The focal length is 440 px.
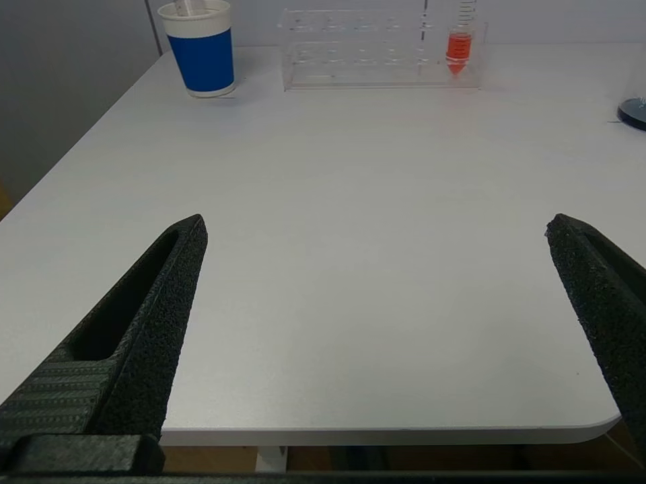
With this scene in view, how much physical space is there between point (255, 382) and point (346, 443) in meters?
0.057

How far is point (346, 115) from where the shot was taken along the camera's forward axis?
47.5 cm

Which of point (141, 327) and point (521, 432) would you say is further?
point (521, 432)

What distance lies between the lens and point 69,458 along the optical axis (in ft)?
0.193

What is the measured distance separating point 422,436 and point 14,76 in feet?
2.927

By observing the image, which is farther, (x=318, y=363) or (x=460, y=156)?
(x=460, y=156)

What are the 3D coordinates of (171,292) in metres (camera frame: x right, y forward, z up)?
(-0.033, 0.098, -0.011)

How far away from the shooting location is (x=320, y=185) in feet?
1.232

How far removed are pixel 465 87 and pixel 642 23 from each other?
345 millimetres

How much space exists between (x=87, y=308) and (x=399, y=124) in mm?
334

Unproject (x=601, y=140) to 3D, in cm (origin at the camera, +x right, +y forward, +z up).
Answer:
(27.7, 41.5, 10.1)

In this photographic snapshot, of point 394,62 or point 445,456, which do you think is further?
point 394,62

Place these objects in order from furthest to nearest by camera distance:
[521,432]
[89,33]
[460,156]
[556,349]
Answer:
[89,33] > [460,156] > [556,349] > [521,432]

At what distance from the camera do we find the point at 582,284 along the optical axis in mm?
102

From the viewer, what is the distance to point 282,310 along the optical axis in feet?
0.891

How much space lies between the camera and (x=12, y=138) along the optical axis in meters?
0.864

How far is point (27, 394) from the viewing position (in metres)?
0.069

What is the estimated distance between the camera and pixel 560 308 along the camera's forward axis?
261 mm

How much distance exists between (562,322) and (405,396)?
0.110m

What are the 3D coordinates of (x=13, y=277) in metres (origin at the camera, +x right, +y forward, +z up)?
(-0.213, 0.308, -0.024)

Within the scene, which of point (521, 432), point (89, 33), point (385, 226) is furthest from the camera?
point (89, 33)

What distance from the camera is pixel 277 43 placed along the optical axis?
2.222 ft

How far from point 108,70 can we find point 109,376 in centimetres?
81.5
